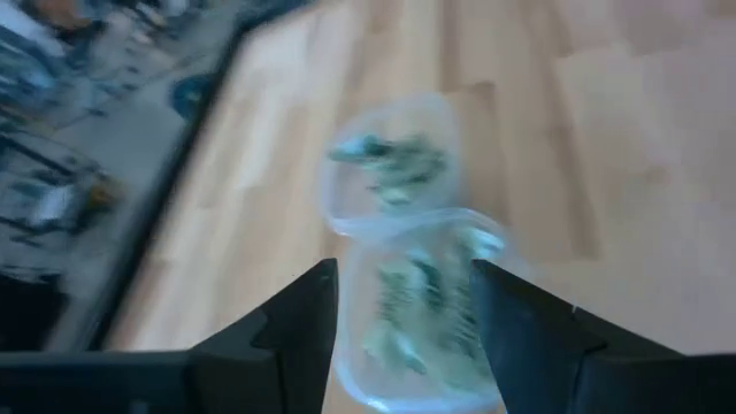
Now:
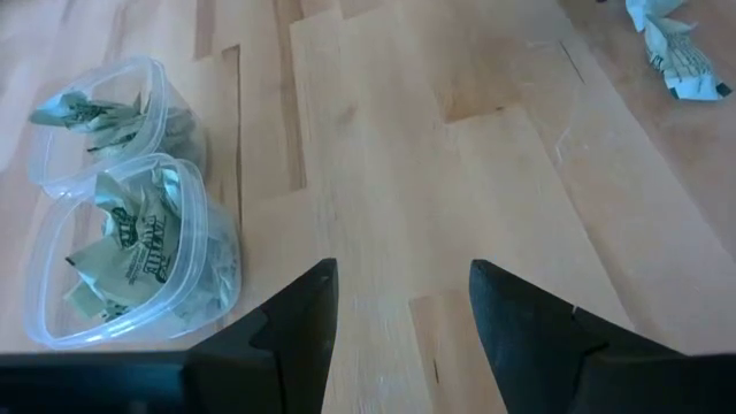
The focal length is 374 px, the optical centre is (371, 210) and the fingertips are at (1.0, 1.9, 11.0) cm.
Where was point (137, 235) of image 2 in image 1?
[444, 297]
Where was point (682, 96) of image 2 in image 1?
out of view
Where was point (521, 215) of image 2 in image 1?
out of view
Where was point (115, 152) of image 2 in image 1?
[403, 195]
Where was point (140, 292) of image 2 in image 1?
[453, 367]
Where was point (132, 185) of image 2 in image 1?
[431, 238]
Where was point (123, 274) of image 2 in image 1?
[437, 342]
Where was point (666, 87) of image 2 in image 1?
out of view
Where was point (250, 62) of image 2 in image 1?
[508, 102]
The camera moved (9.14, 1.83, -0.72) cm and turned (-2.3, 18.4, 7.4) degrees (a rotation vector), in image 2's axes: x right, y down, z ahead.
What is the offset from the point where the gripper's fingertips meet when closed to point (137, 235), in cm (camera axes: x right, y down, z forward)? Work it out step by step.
Match in image 1: (444, 297)
Lens distortion: small
Without the rotation = (444, 297) rotated by (2.3, -18.4, -7.4) degrees = (332, 278)
Disparity in x = 332 - 137 = 195 px
Pixels from centre = 332 - 371 = -39 px
Depth = (focal length · move right - pixels from centre · move ahead) / disparity = (374 · 9.14 - (-39) · (-0.72)) / 195 = (3418.36 - 28.08) / 195 = 3390.28 / 195 = 17.4 cm
Right of the camera = (x - centre x) · depth / focal length = (137 - 371) · 17.4 / 374 = -10.9 cm
Down from the camera = (y - centre y) · depth / focal length = (235 - 210) · 17.4 / 374 = 1.2 cm
From the fingertips = (right, down, depth) - fingertips = (-10.9, 1.2, 17.4) - (1.0, 1.9, 11.0) = (-11.9, -0.7, 6.4) cm
Would the fingertips close on that exact spot? no
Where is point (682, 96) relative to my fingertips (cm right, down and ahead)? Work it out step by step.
Match in image 1: out of view, so can't triangulate
Depth ≈ 17.7 cm
Right of the camera ≈ 15.0 cm
Down from the camera ≈ -5.5 cm
From the fingertips = (right, down, depth) - fingertips = (15.0, -5.5, 17.7) - (1.0, 1.9, 11.0) = (14.0, -7.4, 6.7) cm
Would the fingertips close on that exact spot? no
